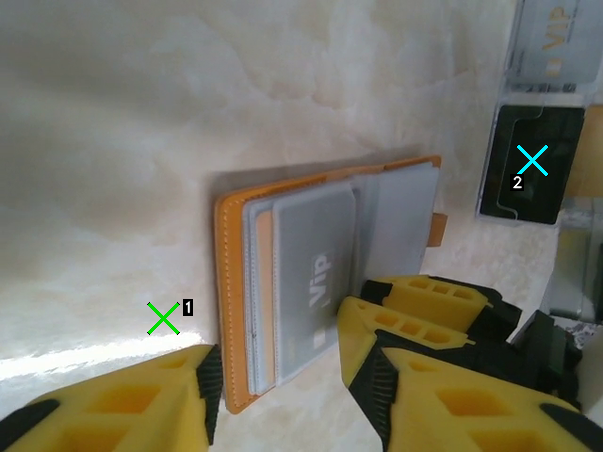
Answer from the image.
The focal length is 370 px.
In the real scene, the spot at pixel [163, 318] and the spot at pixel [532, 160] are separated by 0.29 metres, point to point.
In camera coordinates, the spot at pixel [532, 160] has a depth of 0.28 metres.
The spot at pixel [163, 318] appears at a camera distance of 0.14 metres.
